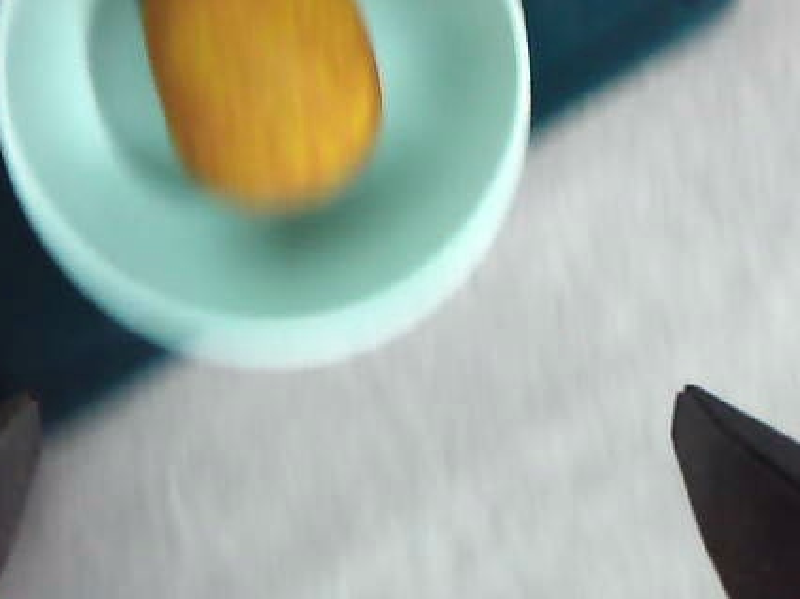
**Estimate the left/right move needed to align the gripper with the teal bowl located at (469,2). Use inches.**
My estimate is 1.1 inches right.

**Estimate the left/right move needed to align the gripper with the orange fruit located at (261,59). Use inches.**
My estimate is 1.0 inches left.

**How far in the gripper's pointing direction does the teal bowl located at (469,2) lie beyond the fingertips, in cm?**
Still 11.7 centimeters.

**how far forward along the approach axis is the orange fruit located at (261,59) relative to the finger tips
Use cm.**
Approx. 10.2 centimeters.

